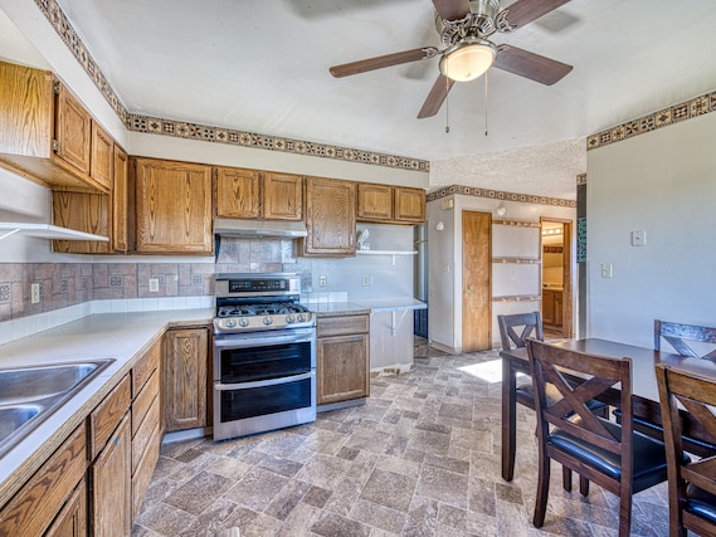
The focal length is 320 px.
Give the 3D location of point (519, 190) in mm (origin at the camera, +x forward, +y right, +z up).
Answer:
(4895, 2432, 1181)

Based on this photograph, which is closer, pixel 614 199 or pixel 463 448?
pixel 463 448

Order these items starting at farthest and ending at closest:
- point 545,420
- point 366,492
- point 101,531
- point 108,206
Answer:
point 108,206 > point 366,492 > point 545,420 > point 101,531

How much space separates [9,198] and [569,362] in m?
2.73

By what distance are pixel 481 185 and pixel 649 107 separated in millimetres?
2197

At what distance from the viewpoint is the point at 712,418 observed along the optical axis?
1017 millimetres

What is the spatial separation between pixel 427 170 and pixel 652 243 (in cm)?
214

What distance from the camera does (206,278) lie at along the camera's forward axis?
292 centimetres

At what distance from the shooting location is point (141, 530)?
158 cm

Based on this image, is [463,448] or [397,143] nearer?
[463,448]

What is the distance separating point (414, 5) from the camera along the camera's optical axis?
1.47 m

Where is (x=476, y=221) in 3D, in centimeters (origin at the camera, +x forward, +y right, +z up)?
(472, 172, 68)

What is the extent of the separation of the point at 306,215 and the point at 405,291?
1530mm

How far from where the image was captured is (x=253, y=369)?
2397 millimetres

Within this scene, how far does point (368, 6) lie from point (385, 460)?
258cm

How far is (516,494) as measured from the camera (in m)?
1.83

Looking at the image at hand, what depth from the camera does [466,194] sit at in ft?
15.3

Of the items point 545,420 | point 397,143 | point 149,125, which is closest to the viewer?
point 545,420

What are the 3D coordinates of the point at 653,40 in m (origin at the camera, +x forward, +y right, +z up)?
(1.72, 1.56, 1.20)

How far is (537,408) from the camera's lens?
5.18 ft

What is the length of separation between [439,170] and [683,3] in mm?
2564

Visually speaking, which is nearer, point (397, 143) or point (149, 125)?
point (149, 125)

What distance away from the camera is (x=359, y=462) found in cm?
214
